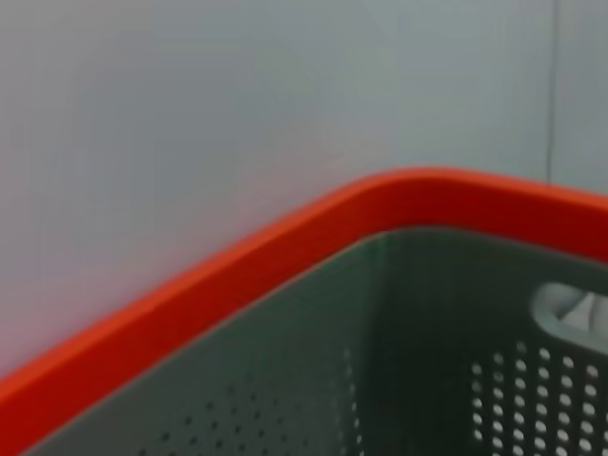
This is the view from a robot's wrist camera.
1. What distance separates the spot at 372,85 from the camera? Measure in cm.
It's roughly 33.9 cm from the lens.
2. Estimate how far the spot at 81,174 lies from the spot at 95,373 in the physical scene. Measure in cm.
Looks like 6.6 cm.
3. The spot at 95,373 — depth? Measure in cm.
Estimated at 25.8 cm.
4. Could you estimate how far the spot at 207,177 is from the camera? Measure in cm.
It's about 28.9 cm away.
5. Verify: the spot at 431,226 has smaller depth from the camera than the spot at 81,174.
no
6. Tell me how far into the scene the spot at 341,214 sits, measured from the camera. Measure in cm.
That's 31.7 cm.
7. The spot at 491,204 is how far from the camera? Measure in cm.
Maybe 31.1 cm.
